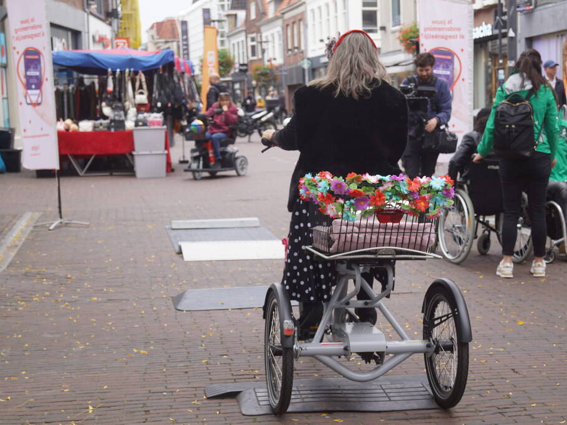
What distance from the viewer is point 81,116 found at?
21.7 meters

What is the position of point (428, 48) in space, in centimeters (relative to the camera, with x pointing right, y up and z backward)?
(181, 204, -1133)

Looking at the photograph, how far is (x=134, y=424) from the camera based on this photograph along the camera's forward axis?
13.3 feet

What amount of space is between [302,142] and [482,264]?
14.0ft

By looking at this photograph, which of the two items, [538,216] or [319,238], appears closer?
[319,238]

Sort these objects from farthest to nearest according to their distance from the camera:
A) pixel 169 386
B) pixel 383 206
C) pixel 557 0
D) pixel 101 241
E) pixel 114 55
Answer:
pixel 557 0
pixel 114 55
pixel 101 241
pixel 169 386
pixel 383 206

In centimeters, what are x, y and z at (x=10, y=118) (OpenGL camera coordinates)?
(-711, 245, -2379)

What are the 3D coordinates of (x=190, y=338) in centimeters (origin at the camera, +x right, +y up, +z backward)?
(-57, -78, -562)

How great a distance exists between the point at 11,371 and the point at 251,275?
3109 millimetres

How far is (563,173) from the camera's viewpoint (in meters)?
7.96

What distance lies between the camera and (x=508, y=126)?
275 inches

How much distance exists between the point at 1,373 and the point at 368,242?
7.39 feet

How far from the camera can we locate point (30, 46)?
11.0 metres

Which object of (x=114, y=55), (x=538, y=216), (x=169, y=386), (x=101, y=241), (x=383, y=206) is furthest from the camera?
(x=114, y=55)

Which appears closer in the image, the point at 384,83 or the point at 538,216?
the point at 384,83

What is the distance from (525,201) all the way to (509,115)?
4.14 feet

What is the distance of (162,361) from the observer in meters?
5.10

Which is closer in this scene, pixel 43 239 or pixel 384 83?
pixel 384 83

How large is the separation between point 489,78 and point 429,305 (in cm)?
2971

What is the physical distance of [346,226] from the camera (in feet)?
12.7

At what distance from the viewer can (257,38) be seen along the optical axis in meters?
77.7

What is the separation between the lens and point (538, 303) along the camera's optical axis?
21.1 feet

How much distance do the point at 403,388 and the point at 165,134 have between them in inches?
595
